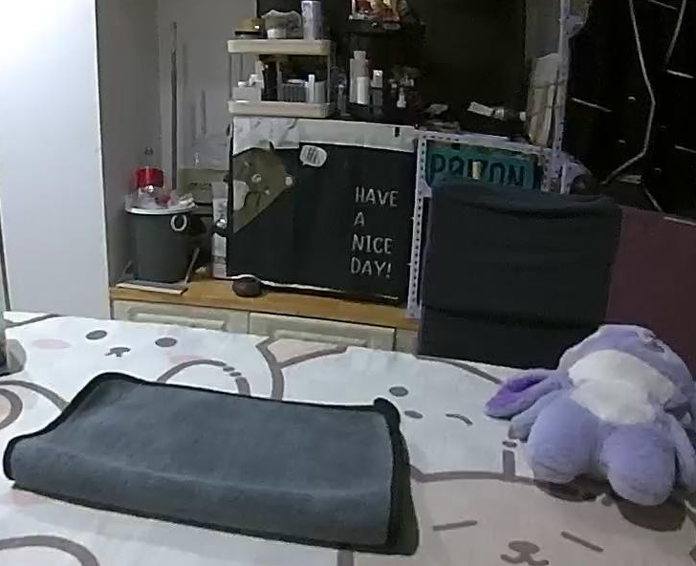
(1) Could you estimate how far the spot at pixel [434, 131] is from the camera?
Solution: 219.3 centimeters
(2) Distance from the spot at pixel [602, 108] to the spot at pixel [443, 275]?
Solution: 99.6 centimeters
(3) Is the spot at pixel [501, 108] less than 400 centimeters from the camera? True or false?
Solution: true
